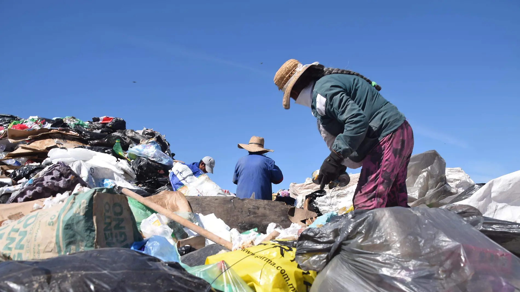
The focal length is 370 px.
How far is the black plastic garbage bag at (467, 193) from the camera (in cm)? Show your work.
Edge pixels: (452, 203), (482, 183)
Actual size ≈ 29.0 cm
Apparent size = √((482 - 452)² + (203 - 183)²) = 36 px
Depth = focal length · actual size / apparent size = 370 · 29.0 / 36 = 298.1 cm
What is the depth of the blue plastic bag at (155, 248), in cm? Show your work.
Edge pixels: (132, 244), (180, 261)
Actual size ≈ 28.6 cm
Apparent size = √((180 - 132)² + (261 - 244)²) = 51 px
Depth = focal length · actual size / apparent size = 370 · 28.6 / 51 = 207.5 cm
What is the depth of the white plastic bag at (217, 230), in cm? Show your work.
Edge pixels: (196, 213), (230, 241)
Actual size ≈ 36.9 cm
Apparent size = √((230 - 196)² + (241 - 213)²) = 44 px
Depth = focal length · actual size / apparent size = 370 · 36.9 / 44 = 310.3 cm
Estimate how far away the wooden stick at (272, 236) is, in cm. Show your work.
Edge pixels: (262, 242), (277, 231)
Actual size ≈ 12.2 cm
Apparent size = √((277 - 262)² + (242 - 231)²) = 19 px
Depth = focal length · actual size / apparent size = 370 · 12.2 / 19 = 237.6 cm
